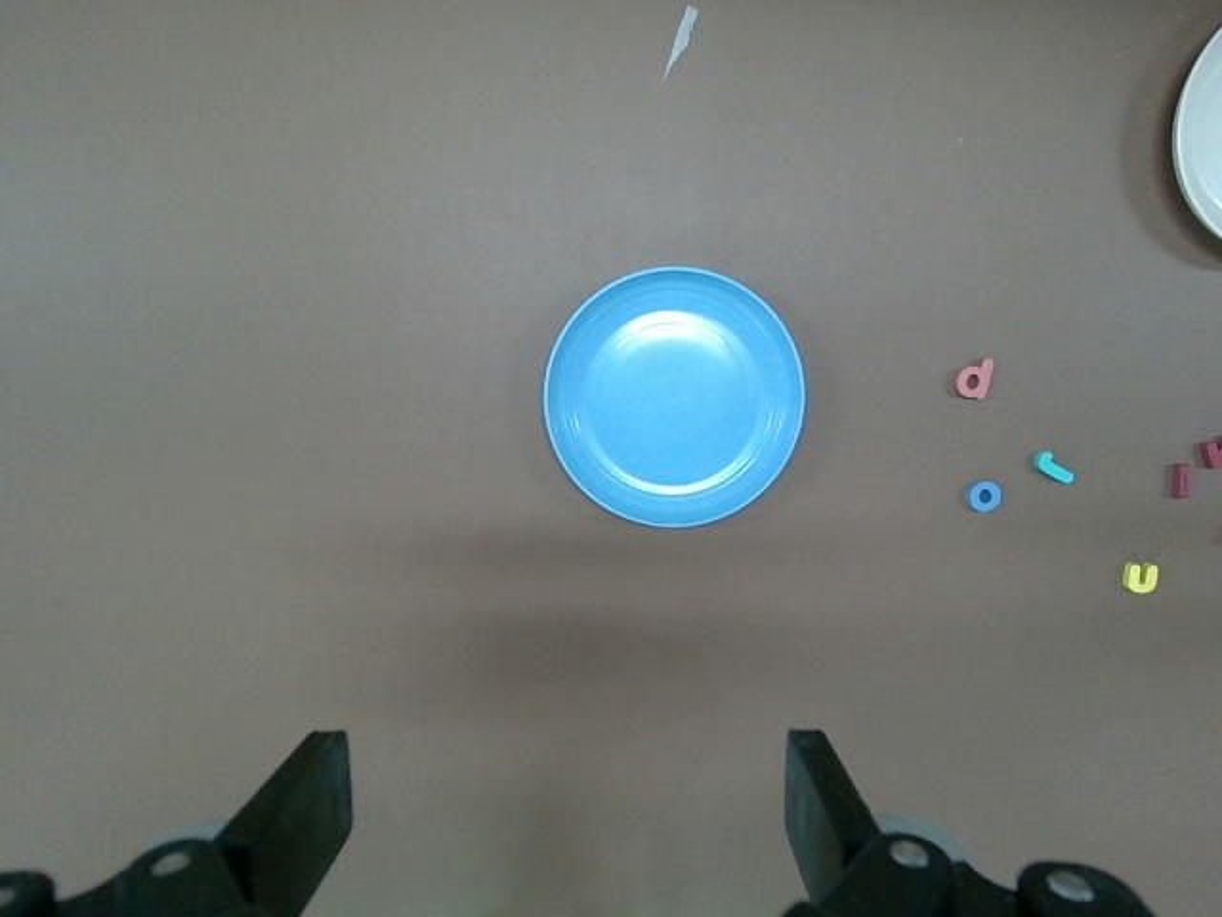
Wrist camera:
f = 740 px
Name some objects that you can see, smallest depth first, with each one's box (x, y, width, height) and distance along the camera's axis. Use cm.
1. blue plate: [544, 267, 262, 260], 57.9 cm
2. pink letter: [957, 359, 38, 40], 58.4 cm
3. pink letter: [1172, 464, 19, 35], 58.9 cm
4. yellow letter: [1123, 562, 36, 32], 60.0 cm

